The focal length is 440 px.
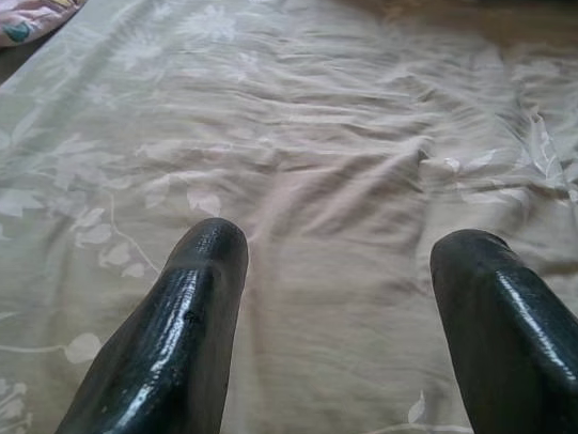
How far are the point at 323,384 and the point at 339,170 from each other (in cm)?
20.0

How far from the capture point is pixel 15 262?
33.1 centimetres

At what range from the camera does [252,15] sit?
1.966 feet

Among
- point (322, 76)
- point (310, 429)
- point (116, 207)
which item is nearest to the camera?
point (310, 429)

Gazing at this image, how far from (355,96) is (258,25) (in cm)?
19.3

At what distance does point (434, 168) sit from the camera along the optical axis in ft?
1.358

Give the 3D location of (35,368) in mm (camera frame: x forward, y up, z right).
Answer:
(284, -99, -165)

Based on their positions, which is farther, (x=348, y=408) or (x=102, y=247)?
(x=102, y=247)

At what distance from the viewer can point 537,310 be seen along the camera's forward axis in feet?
0.209

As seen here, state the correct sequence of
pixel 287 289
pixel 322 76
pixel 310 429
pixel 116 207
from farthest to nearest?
pixel 322 76
pixel 116 207
pixel 287 289
pixel 310 429

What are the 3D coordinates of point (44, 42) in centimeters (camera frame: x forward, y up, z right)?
(52.5, 20.8, -29.1)

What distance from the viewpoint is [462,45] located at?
57.3cm

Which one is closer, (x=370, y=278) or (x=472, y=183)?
(x=370, y=278)

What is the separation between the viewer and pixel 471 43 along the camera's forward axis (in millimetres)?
579

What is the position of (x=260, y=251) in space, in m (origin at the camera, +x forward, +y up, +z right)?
(0.346, -0.028, -0.024)

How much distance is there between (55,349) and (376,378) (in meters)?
0.215

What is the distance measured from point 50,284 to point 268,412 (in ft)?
0.606

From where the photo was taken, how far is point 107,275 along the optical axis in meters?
0.327

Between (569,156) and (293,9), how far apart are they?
0.413 m

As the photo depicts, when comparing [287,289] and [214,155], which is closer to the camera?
[287,289]

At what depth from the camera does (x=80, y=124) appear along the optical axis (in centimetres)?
43.7

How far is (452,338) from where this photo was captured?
9.1cm

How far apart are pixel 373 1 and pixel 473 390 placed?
671 millimetres
